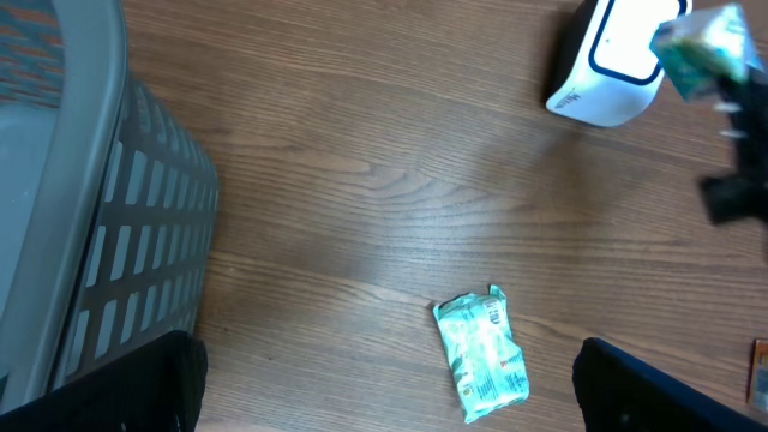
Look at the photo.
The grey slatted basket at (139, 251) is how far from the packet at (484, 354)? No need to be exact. approximately 0.31 m
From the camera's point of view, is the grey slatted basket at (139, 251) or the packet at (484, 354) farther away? the packet
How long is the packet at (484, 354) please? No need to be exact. approximately 0.11 m
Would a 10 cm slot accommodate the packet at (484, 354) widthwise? yes
